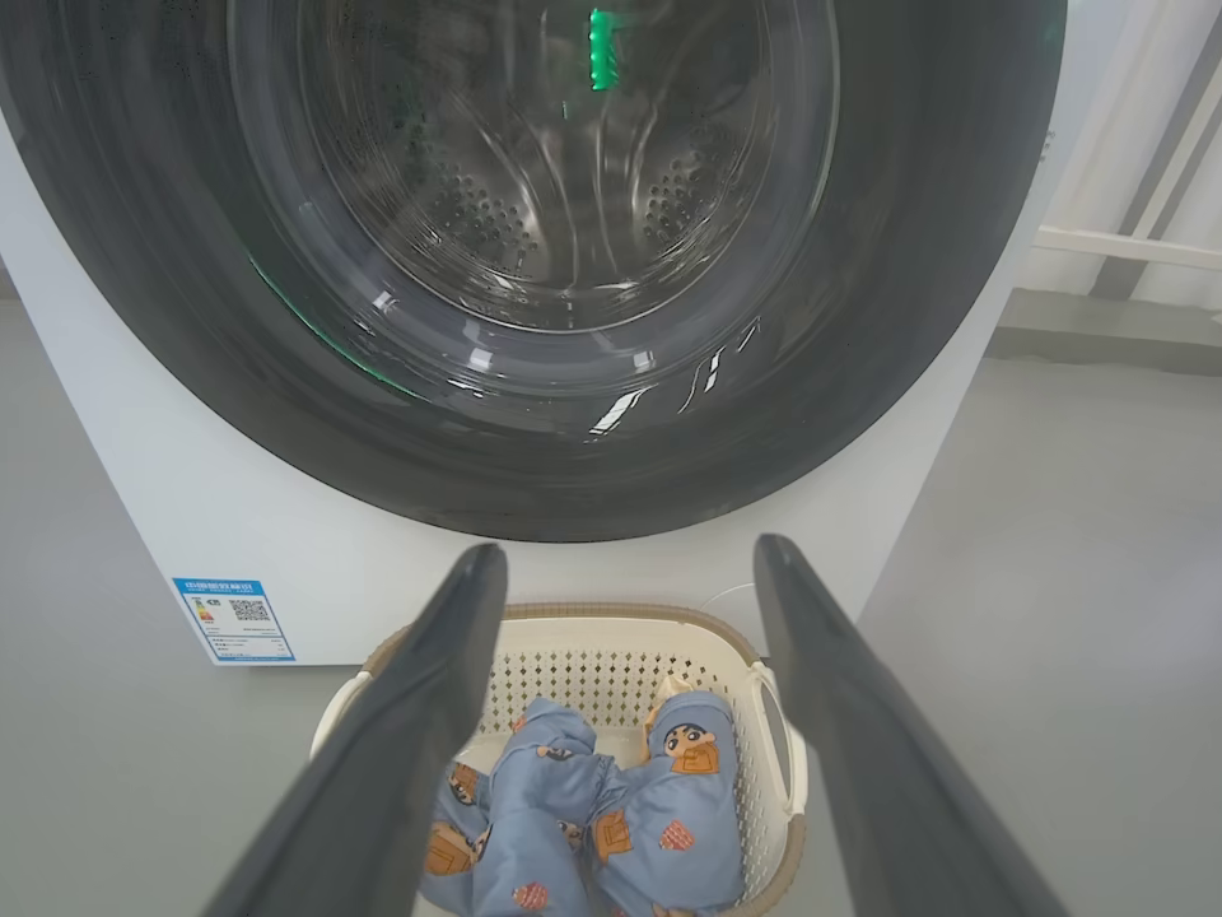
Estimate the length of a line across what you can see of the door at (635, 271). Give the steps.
True span ≈ 45.8 cm
Opposite edges: (84, 271), (993, 271)
Apparent span = 993 - 84 = 909 px
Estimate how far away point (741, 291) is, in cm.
38.4
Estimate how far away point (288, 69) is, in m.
0.300
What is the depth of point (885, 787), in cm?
6.7
